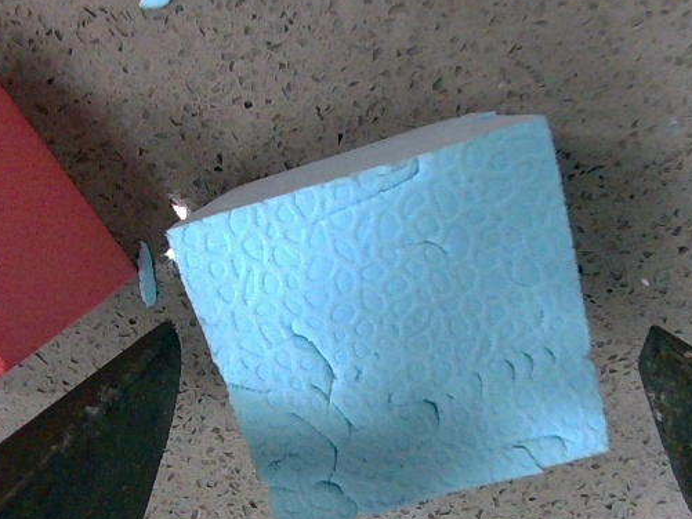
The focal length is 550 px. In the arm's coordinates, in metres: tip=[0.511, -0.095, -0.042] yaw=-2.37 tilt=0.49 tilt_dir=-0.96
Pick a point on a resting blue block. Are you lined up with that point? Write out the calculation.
Resting blue block: pixel (386, 289)
Spot straight below the gripper: (411, 345)
Error right in the image: about -0.008 m
Error up in the image: about 0.012 m
Image right, in the arm's axes = (cos(yaw), sin(yaw)) = (cos(-2.37), sin(-2.37)) = (-0.717, -0.697)
Image up, in the arm's axes = (-sin(yaw), cos(yaw)) = (0.697, -0.717)
Move = error right * image right + error up * image up = -0.008 * (-0.717, -0.697) + 0.012 * (0.697, -0.717) = (0.014, -0.003) m
New position = tip + move = (0.511, -0.095) + (0.014, -0.003) = (0.525, -0.098) m
Distance to move = sqrt(0.014^2 + (-0.003)^2) = 0.014 m
Lined up (within 0.02 m)? 0.014 < 0.02, so yes
